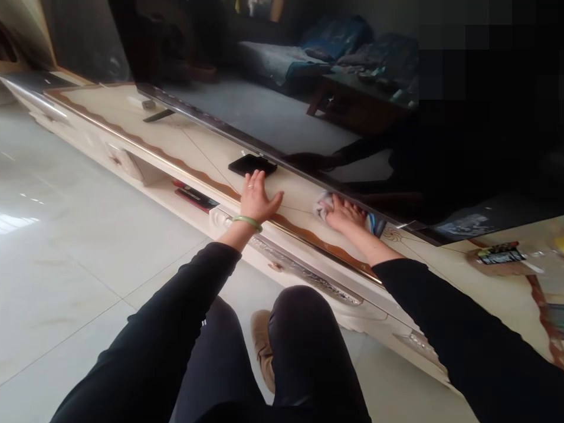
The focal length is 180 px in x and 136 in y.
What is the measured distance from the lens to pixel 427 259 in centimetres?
49.3

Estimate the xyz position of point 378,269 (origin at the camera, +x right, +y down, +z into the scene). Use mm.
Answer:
(165, 135, 340)

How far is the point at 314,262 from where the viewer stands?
47.1cm

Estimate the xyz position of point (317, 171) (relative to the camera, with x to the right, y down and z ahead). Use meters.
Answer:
(0.103, -0.159, 0.568)

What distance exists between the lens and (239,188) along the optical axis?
442mm

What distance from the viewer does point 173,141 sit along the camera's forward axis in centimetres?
48.5

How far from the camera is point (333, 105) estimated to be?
197.8cm

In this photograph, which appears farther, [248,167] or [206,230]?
[206,230]

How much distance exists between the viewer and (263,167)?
1.638 feet

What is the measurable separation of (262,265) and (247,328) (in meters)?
0.290

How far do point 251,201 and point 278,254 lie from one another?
9.60 inches

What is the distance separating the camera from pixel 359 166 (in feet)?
2.335

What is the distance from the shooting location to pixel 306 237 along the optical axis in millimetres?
432

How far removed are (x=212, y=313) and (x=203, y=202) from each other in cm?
49.6

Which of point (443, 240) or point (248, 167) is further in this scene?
point (443, 240)

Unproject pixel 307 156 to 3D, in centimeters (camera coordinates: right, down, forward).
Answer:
(6.9, -21.3, 55.1)

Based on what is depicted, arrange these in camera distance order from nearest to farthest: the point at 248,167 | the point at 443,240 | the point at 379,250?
the point at 379,250 < the point at 248,167 < the point at 443,240

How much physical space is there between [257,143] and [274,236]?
39.8 cm

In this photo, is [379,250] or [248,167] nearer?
[379,250]

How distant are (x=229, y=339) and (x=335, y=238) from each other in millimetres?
388

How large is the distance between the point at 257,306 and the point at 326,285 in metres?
0.346

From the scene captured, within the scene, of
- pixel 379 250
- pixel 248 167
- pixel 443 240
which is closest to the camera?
pixel 379 250

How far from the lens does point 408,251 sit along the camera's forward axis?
49.3 centimetres
